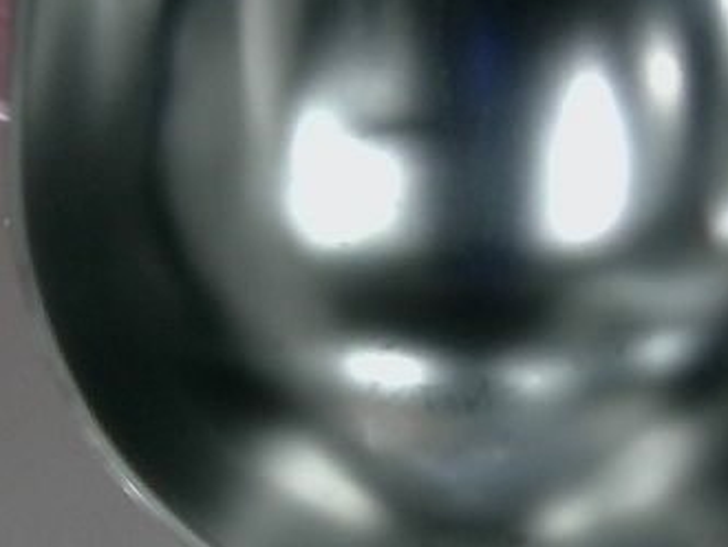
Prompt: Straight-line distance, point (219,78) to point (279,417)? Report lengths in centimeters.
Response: Around 5.1 cm.

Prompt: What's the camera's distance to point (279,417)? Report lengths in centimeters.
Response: Maybe 14.6 cm.

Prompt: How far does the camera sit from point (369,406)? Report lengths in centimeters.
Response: Roughly 14.7 cm from the viewpoint.

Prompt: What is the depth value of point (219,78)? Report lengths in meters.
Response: That's 0.155 m.

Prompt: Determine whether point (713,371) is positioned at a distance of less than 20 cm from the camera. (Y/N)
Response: Y

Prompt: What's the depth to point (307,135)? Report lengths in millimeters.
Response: It's roughly 155 mm from the lens.

